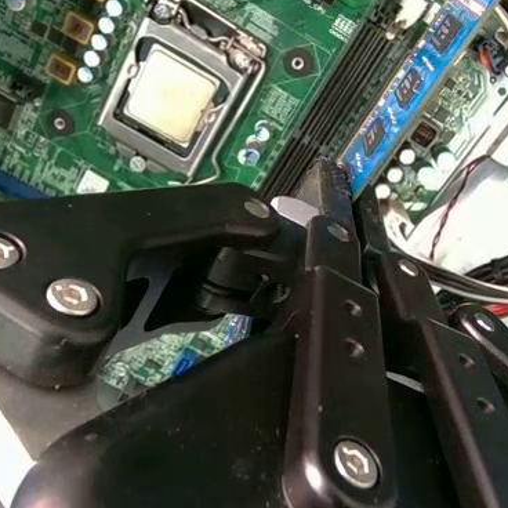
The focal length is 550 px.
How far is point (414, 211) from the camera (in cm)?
24.0
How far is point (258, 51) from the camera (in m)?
0.21
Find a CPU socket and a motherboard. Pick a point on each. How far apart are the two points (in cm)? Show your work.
CPU socket: pixel (191, 73), depth ≈ 21.8 cm
Motherboard: pixel (43, 53), depth ≈ 22.3 cm
Offset across the image ≈ 6.3 cm
Depth offset = 22.3 − 21.8 = 0.5 cm
Distance = √(offset across the image² + depth offset²) = √(6.3² + 0.5²) = 6.3 cm
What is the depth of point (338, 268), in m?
0.11
